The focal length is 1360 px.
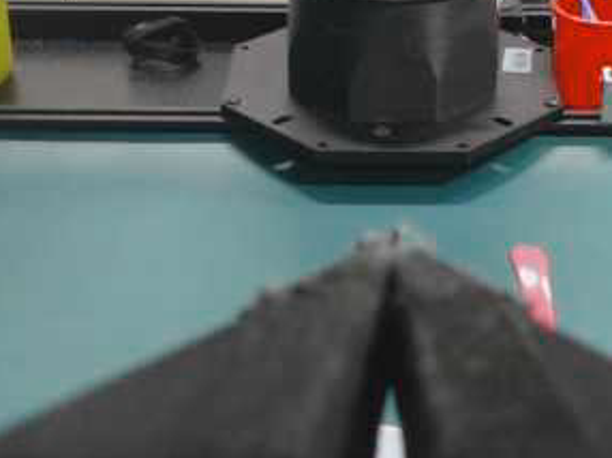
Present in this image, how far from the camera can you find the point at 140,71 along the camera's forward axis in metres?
0.898

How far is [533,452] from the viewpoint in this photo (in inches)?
2.72

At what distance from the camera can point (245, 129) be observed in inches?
31.62

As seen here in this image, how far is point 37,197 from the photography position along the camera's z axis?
29.97 inches

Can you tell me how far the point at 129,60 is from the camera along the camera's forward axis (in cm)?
91.1

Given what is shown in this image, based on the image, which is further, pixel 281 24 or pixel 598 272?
pixel 281 24

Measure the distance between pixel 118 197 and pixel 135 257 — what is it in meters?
0.063

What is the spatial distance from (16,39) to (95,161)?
0.645 ft

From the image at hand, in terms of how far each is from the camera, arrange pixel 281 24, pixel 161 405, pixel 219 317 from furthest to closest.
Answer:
pixel 281 24
pixel 219 317
pixel 161 405

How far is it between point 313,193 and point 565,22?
20.9 centimetres

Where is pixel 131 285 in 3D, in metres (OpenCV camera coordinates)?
(-0.087, 0.028, 0.685)

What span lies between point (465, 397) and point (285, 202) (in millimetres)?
675

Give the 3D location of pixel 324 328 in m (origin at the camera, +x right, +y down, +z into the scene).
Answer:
(0.001, 0.007, 0.091)

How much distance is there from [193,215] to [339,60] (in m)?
0.118

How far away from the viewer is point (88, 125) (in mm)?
827

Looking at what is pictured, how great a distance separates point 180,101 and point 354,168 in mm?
151

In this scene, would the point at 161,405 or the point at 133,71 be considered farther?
the point at 133,71

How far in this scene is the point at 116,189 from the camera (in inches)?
30.25

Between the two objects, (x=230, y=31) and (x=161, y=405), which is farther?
(x=230, y=31)

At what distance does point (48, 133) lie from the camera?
828 mm

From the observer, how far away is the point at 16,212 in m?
0.748

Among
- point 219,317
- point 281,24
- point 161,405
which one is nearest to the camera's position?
point 161,405

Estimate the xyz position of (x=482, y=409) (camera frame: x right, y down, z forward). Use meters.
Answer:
(0.010, 0.010, 0.075)
